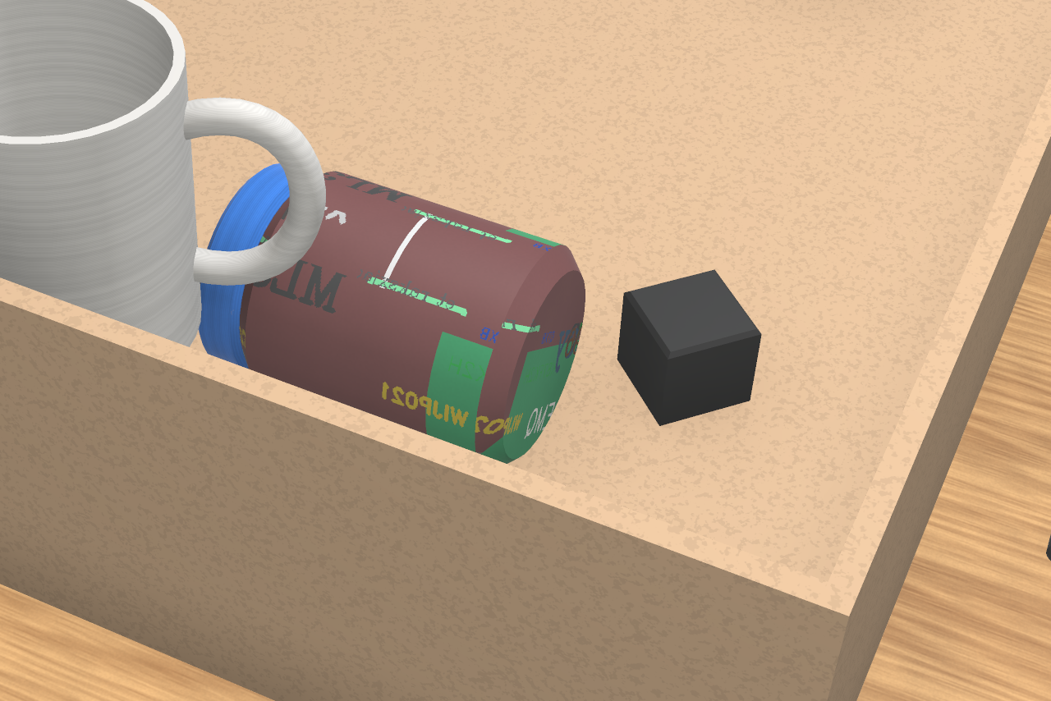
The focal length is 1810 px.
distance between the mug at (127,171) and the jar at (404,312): 9 cm.
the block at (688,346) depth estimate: 55 cm.
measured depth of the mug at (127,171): 46 cm.
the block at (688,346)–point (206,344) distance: 15 cm.
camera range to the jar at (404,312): 51 cm.
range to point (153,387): 42 cm.
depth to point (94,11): 50 cm.
